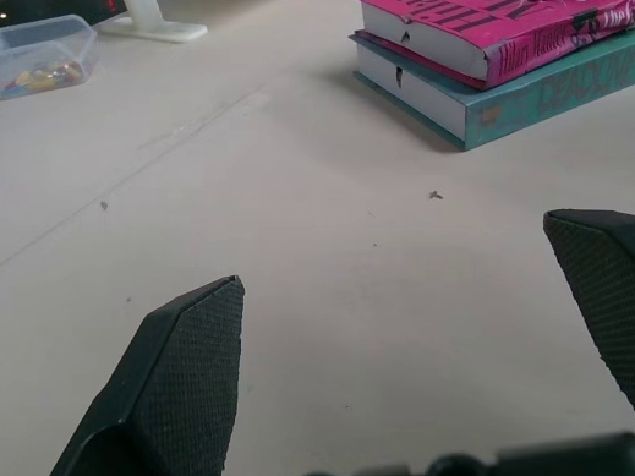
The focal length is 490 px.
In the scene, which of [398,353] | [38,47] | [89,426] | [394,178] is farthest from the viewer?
[38,47]

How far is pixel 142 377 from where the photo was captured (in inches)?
2.63

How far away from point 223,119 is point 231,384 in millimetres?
250

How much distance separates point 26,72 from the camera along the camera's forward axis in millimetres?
452

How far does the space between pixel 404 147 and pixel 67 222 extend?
185 millimetres

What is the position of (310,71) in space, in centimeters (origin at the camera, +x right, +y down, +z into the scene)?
(-0.5, -12.2, 35.3)

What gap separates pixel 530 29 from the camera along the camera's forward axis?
240 mm

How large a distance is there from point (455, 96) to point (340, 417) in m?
0.18

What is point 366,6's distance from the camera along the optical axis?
0.32m

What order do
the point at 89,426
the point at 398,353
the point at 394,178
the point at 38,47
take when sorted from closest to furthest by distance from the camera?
1. the point at 89,426
2. the point at 398,353
3. the point at 394,178
4. the point at 38,47

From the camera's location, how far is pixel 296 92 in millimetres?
330

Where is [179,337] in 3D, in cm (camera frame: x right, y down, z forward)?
(-2.1, 1.5, 7.6)

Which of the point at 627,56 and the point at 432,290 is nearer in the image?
the point at 432,290

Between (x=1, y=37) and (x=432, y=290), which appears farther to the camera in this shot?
(x=1, y=37)

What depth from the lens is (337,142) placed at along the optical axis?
275mm

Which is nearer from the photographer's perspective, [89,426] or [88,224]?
[89,426]

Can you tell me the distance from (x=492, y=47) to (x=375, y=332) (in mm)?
159

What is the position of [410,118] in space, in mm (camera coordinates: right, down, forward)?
(57, -73, 291)

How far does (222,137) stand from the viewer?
0.30 meters

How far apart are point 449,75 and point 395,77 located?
0.141 ft

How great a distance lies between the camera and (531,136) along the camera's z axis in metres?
0.27

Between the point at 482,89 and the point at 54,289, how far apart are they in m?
0.23

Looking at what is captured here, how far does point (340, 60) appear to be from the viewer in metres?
0.37
